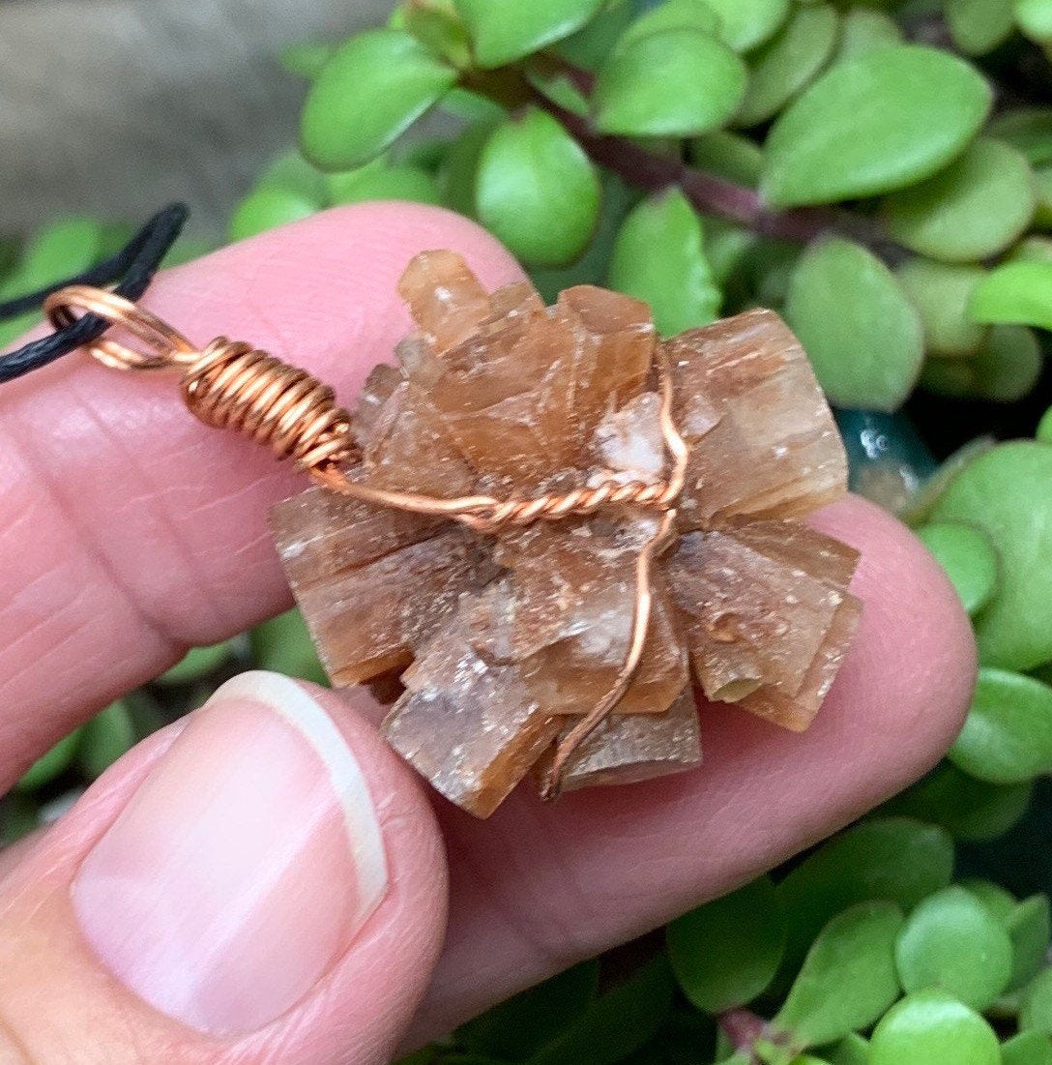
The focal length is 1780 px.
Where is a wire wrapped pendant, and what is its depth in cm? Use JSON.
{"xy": [546, 526], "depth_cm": 8.8}
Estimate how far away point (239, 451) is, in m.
0.102
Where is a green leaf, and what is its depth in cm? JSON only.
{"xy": [874, 126], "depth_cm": 10.0}
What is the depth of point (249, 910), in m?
0.083
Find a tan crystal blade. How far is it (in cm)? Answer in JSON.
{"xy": [752, 423], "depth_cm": 8.9}
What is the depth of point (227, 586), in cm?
10.6
